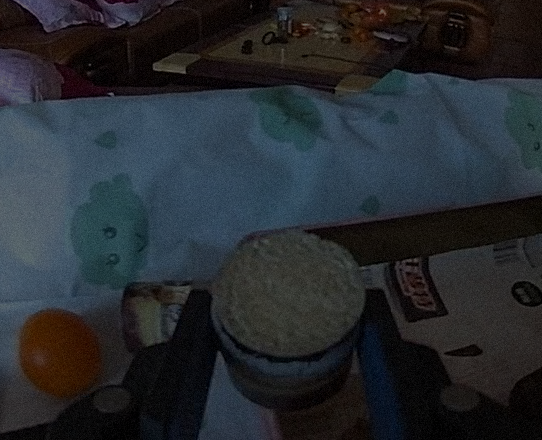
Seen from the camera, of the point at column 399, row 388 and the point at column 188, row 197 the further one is the point at column 188, row 197.
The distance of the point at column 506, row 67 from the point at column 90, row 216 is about 357.8cm.
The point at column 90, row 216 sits 26.2cm from the camera.
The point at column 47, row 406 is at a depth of 18.8cm.
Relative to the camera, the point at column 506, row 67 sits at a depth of 317.9cm.
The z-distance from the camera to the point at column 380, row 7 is 200.4cm.
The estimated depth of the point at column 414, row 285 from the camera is 24.5cm.
